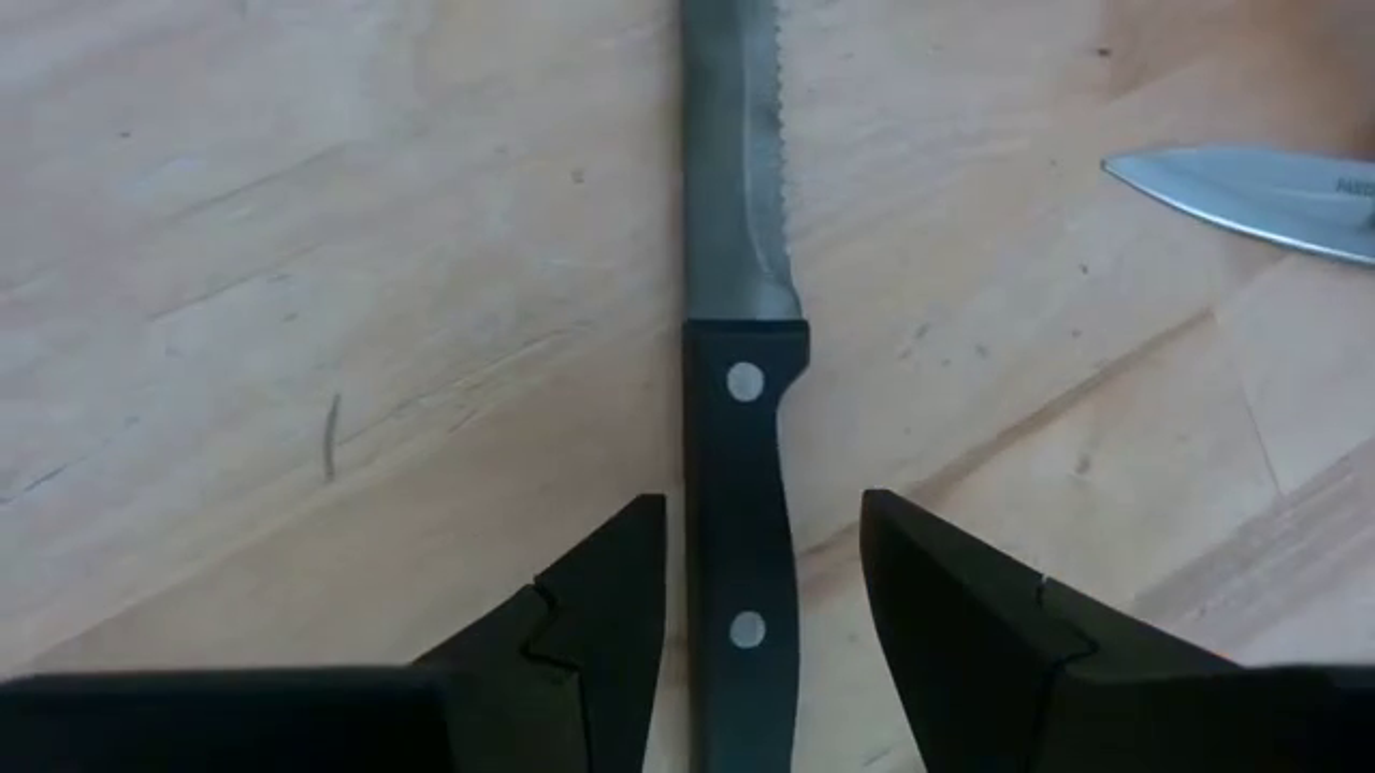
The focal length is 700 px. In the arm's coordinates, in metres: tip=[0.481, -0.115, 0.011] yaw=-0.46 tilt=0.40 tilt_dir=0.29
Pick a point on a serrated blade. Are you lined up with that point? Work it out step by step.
Serrated blade: pixel (740, 194)
Going straight down, the gripper lands at: (753, 512)
Gap right in the image ≈ 0.001 m
Gap up in the image ≈ 0.051 m
Image right, in the arm's axes = (cos(yaw), sin(yaw)) = (cos(-0.46), sin(-0.46)) = (0.896, -0.444)
Image up, in the arm's axes = (-sin(yaw), cos(yaw)) = (0.444, 0.896)
Move = gap right * image right + gap up * image up = 0.001 * (0.896, -0.444) + 0.051 * (0.444, 0.896) = (0.024, 0.045) m
New position = tip + move = (0.481, -0.115) + (0.024, 0.045) = (0.505, -0.070) m
Distance to move = sqrt(0.024^2 + 0.045^2) = 0.051 m
Lined up (within 0.02 m)? 0.051 >= 0.02, so no
